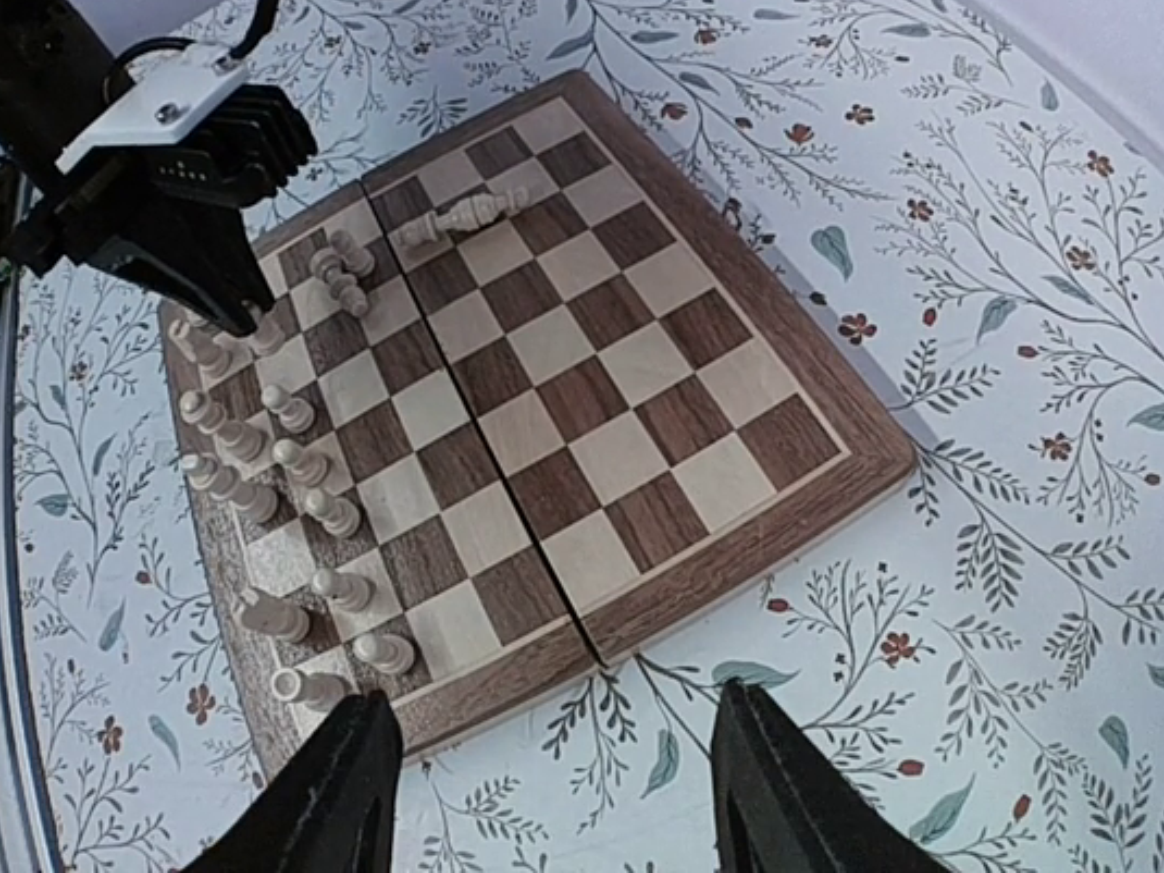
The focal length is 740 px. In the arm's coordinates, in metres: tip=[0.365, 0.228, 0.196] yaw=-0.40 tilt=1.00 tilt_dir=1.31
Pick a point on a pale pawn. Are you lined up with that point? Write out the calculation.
Pale pawn: at (347, 591)
Going straight down, the gripper lands at: (653, 740)
Error right in the image ≈ -0.110 m
Error up in the image ≈ 0.058 m
Image right, in the arm's axes = (cos(yaw), sin(yaw)) = (cos(-0.40), sin(-0.40)) = (0.921, -0.389)
Image up, in the arm's axes = (-sin(yaw), cos(yaw)) = (0.389, 0.921)
Move = error right × image right + error up × image up = -0.110 × (0.921, -0.389) + 0.058 × (0.389, 0.921) = (-0.079, 0.096) m
Target = tip + move = (0.365, 0.228) + (-0.079, 0.096) = (0.286, 0.324) m
Length of the move = √((-0.079)² + 0.096²) = 0.124 m
Lined up (within 0.02 m)? 0.124 ≥ 0.02, so no
